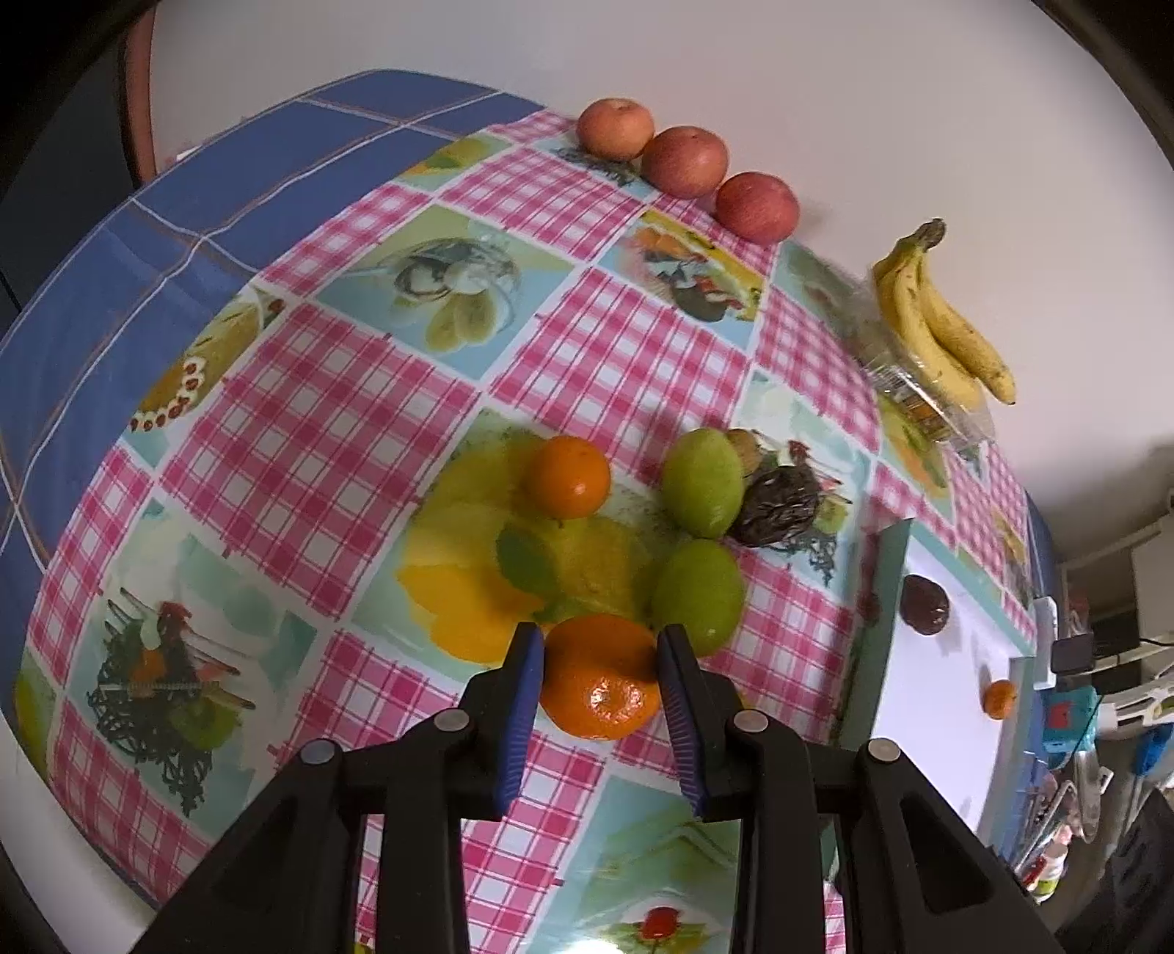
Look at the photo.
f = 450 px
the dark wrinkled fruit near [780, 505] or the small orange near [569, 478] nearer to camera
The small orange.
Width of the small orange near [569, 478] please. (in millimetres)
Approximately 32 millimetres.
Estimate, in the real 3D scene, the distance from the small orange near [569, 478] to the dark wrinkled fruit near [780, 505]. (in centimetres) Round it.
Approximately 11 centimetres.
